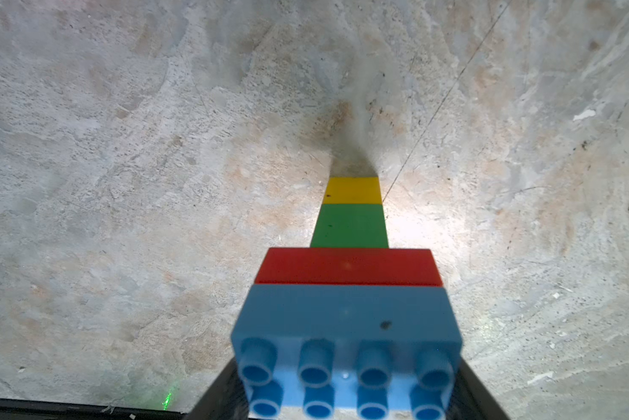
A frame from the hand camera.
[INFO] camera-to-blue brick at <356, 337> distance: 0.08 metres
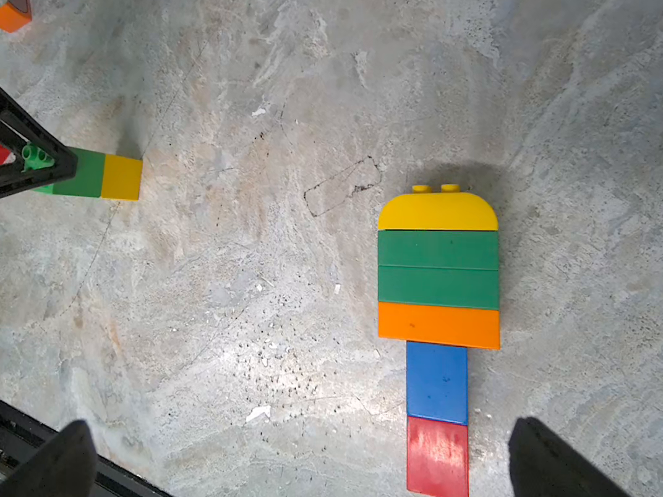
[INFO] camera-to-blue oblong lego brick at <438, 365> distance: 0.23 metres
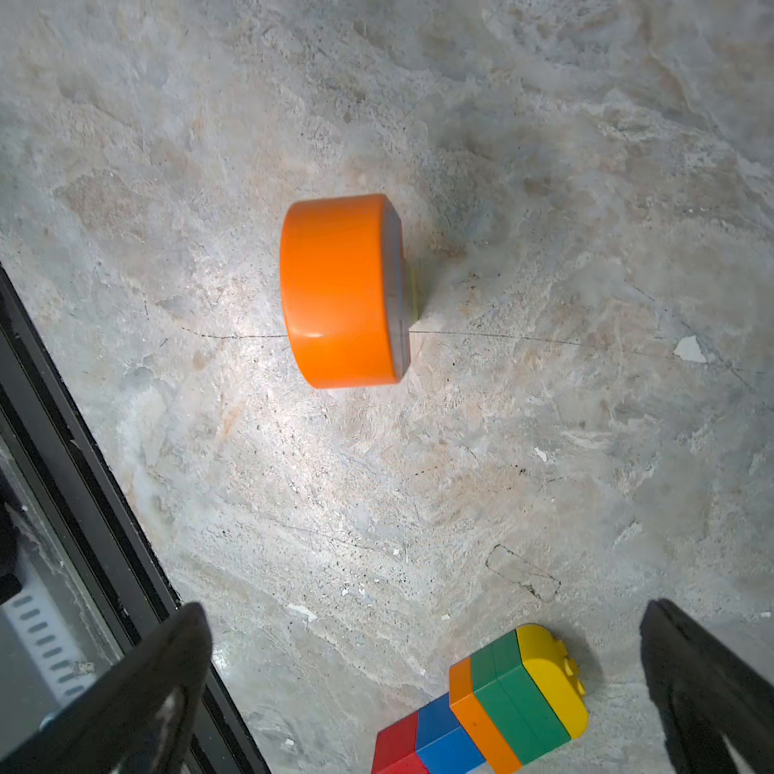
[INFO] camera-to-orange round-topped brick at <343, 262> distance: 0.13 metres
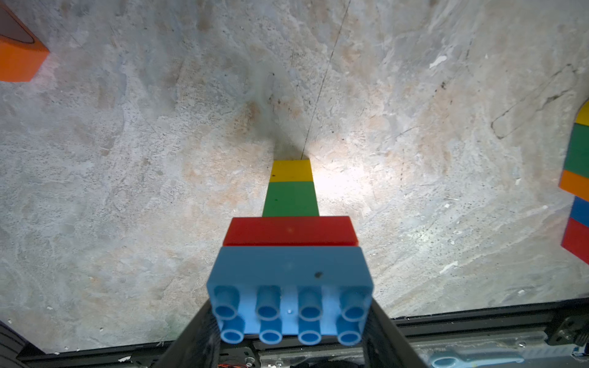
[INFO] camera-to-green brick at <291, 198> distance: 0.13 metres
